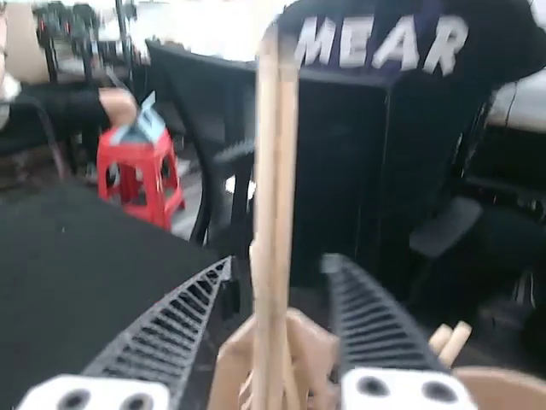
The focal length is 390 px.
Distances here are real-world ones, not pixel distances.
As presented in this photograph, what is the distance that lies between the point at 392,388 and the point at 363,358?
0.01 metres

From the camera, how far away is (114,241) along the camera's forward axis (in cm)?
44.7

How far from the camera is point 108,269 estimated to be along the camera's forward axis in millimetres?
407

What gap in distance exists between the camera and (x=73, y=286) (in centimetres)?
38.7

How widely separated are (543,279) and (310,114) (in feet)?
2.42

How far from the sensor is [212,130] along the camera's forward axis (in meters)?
0.60

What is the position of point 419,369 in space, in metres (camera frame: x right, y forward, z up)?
(0.031, 0.080, -0.035)

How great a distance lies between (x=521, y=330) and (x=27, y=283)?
0.96m

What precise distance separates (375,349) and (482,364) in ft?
1.05

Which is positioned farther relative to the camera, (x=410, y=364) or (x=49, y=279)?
(x=49, y=279)

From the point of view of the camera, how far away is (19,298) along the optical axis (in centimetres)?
37.4

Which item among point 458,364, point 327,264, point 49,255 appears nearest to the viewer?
point 327,264

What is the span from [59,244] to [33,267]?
0.127 ft

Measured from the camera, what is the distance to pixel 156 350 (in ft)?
0.28

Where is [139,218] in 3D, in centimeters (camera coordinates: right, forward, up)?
(-16.0, 48.5, -2.3)

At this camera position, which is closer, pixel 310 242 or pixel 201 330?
pixel 201 330

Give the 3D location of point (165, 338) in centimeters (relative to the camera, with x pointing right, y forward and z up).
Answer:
(-2.4, 9.0, -3.2)

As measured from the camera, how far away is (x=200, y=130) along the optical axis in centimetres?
61.1

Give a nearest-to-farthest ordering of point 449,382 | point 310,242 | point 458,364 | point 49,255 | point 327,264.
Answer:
point 449,382 < point 327,264 < point 458,364 < point 49,255 < point 310,242

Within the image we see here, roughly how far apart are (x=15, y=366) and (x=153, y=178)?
2.672ft

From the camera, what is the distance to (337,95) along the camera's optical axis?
17.63 inches

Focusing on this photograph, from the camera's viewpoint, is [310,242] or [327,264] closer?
[327,264]

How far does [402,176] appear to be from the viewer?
47.7 cm
